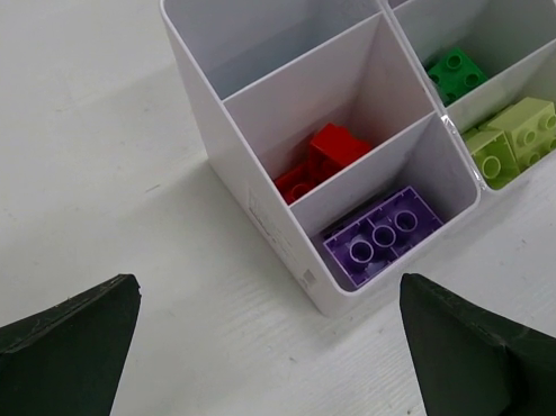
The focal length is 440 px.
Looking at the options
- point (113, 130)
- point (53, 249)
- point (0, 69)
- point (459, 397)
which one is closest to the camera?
point (459, 397)

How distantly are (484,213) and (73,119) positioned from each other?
0.981 feet

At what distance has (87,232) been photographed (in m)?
0.290

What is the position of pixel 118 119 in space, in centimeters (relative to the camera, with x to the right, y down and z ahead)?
(-11.6, -6.4, 32.6)

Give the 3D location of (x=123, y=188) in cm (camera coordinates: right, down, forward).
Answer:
(-10.6, -1.3, 30.4)

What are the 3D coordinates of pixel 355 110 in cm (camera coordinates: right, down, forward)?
(4.8, -6.0, 27.7)

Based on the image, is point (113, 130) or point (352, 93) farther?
point (113, 130)

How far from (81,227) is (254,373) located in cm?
14.9

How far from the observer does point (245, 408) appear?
24.7cm

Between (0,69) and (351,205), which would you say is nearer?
(351,205)

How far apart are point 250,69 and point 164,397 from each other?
19.8 cm

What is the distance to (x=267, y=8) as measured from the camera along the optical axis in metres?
0.235

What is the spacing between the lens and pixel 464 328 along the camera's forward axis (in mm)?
95

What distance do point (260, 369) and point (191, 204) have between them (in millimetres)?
118

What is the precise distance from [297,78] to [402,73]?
55 mm

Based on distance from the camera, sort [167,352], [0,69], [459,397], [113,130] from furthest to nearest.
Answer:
[0,69], [113,130], [167,352], [459,397]

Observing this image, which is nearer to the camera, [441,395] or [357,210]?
[441,395]

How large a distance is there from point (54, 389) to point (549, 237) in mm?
304

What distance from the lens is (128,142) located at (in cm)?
31.8

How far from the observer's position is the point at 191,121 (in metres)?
0.325

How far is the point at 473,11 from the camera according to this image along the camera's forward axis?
271 mm

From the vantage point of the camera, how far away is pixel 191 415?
0.246m

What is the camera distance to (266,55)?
0.865 ft
